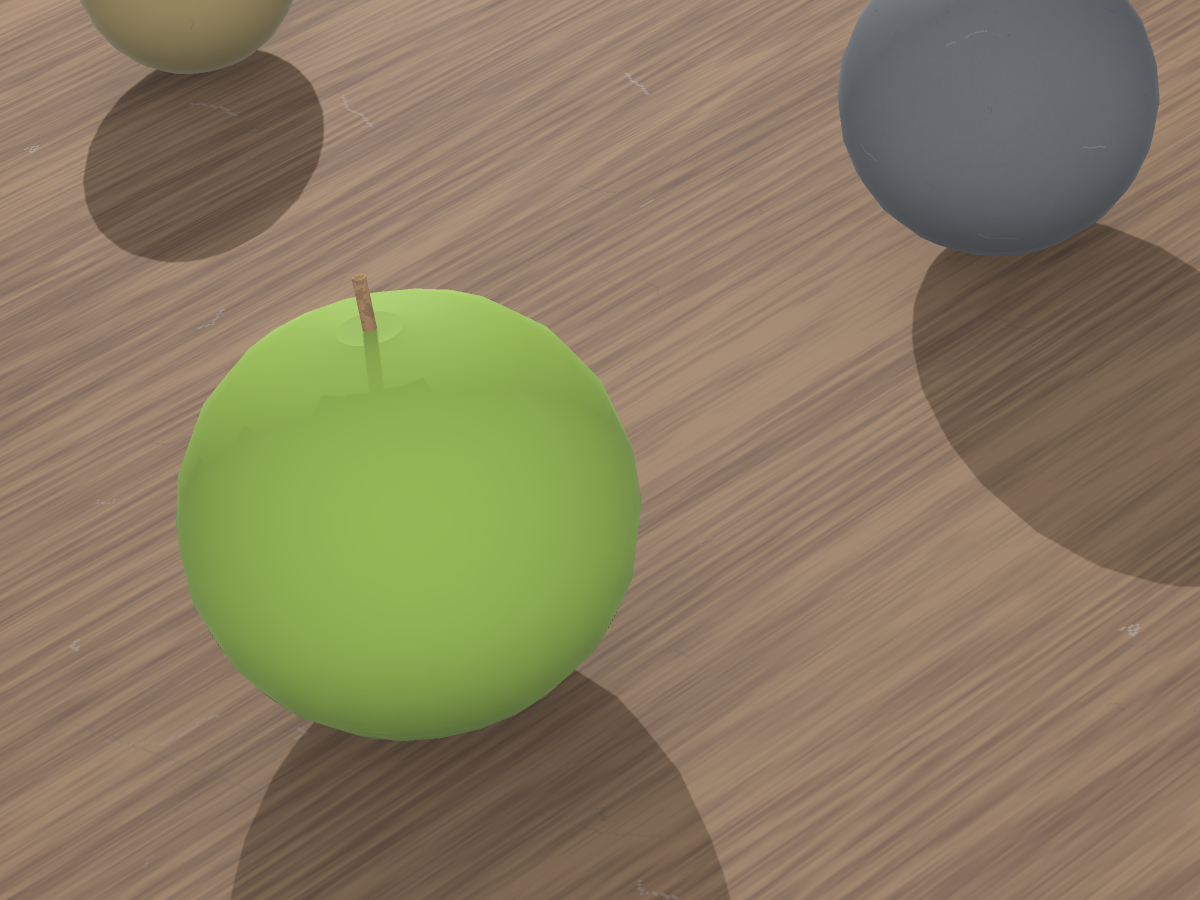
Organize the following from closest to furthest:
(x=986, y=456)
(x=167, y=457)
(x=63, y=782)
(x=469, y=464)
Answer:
(x=469, y=464) → (x=63, y=782) → (x=986, y=456) → (x=167, y=457)

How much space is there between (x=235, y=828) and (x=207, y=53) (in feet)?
0.999

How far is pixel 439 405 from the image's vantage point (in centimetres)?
60.4

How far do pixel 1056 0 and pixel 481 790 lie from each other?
0.211 meters

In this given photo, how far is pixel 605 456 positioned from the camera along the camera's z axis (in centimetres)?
62.0

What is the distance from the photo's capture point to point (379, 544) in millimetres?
598

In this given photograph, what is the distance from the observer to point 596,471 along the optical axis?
0.616 meters

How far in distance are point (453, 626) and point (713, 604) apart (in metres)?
0.078

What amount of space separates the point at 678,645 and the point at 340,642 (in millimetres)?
78

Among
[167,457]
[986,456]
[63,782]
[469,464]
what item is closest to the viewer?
[469,464]

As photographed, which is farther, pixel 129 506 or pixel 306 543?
pixel 129 506

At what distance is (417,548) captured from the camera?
59.8cm

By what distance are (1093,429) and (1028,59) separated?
0.078 meters

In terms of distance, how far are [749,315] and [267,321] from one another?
0.357 feet

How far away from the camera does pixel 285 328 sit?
632 millimetres

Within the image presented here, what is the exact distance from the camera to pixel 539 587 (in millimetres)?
608

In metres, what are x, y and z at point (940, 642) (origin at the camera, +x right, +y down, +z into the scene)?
(0.061, 0.035, 0.646)

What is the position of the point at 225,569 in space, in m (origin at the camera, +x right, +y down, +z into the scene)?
(-0.064, 0.020, 0.613)

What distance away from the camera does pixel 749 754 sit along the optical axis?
0.626 metres

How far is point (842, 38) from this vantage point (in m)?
0.867

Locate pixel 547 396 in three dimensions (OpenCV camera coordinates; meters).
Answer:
(-0.009, -0.009, 0.614)

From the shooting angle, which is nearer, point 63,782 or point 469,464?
point 469,464

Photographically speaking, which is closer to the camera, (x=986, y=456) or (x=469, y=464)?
(x=469, y=464)
